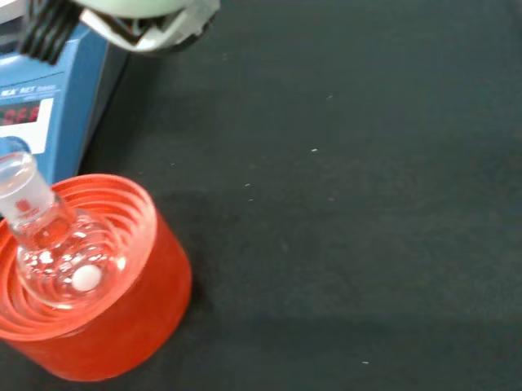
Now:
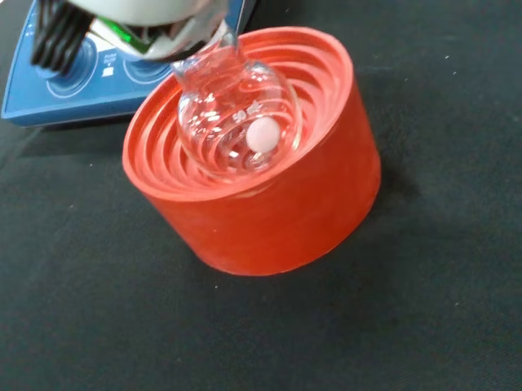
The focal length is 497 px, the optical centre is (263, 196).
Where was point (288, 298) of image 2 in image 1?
out of view
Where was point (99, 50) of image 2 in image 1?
out of view
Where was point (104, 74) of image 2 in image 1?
out of view
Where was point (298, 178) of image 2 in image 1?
[110, 317]
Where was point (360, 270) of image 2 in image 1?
[164, 374]
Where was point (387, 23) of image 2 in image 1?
[209, 145]
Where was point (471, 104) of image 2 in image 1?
[258, 231]
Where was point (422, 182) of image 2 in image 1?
[217, 297]
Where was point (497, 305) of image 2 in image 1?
out of view
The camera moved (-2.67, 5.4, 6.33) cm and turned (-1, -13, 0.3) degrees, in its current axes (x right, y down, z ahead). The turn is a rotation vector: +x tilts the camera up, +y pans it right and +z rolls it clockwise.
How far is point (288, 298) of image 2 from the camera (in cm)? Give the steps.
Match in image 1: out of view, so can't triangulate
Depth ≈ 18.5 cm
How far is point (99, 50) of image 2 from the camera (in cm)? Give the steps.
Match in image 1: out of view, so can't triangulate
Depth ≈ 29.5 cm
